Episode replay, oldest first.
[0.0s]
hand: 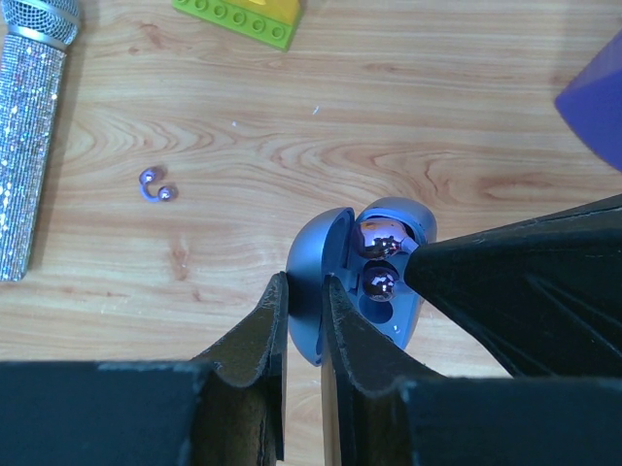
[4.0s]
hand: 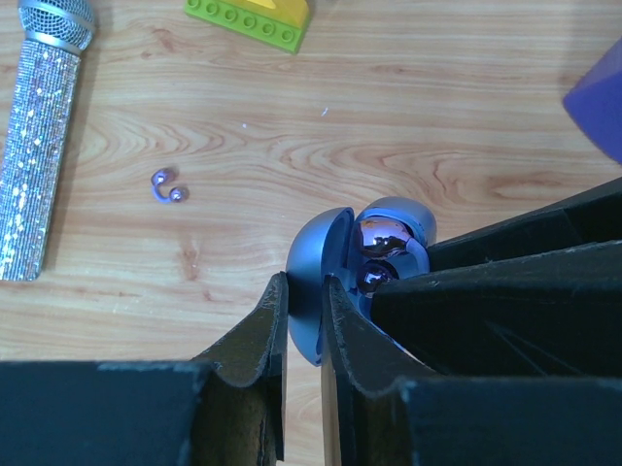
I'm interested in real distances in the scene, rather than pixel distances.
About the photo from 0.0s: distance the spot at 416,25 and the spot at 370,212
9.0 inches
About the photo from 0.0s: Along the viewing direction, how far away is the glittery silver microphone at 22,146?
12.3 inches
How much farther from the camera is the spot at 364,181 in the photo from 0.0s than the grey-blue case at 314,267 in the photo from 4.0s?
7.3 inches
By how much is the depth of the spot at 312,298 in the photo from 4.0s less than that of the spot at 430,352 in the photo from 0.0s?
7.1 inches
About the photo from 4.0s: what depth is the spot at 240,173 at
13.2 inches
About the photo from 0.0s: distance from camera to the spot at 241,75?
12.8 inches
